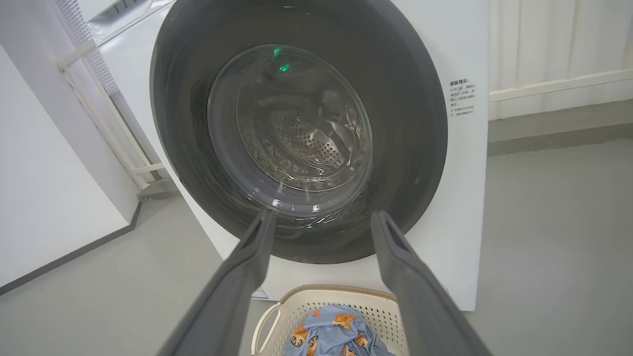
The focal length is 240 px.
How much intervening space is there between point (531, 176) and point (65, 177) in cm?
200.0

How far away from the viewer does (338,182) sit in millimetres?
449

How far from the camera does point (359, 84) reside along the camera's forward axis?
311mm

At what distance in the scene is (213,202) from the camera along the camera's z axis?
0.481m

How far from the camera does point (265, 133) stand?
1.470 feet

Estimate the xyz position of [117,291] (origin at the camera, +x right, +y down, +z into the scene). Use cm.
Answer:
(-75.2, 43.2, 90.5)

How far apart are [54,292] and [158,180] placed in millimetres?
786

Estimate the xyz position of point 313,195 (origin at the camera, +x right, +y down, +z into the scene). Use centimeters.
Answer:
(-0.1, 3.3, 48.0)

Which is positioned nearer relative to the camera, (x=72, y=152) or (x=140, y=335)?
(x=140, y=335)

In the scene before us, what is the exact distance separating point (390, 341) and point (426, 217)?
0.277 m

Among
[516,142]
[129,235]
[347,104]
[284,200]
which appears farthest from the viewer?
[129,235]

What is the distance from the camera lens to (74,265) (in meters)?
1.195

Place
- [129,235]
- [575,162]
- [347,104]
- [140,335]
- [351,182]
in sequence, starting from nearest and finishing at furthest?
1. [347,104]
2. [351,182]
3. [140,335]
4. [575,162]
5. [129,235]

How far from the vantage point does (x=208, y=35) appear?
322mm

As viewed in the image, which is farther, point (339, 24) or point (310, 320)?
point (310, 320)

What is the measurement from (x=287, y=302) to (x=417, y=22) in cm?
54.1

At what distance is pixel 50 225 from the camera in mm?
1142

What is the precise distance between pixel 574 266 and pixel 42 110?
1954mm

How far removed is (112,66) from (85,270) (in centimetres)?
121.3

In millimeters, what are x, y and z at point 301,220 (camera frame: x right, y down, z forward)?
(-25, 80, 471)

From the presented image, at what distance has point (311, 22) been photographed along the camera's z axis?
0.282 metres

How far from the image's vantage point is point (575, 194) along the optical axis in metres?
0.714
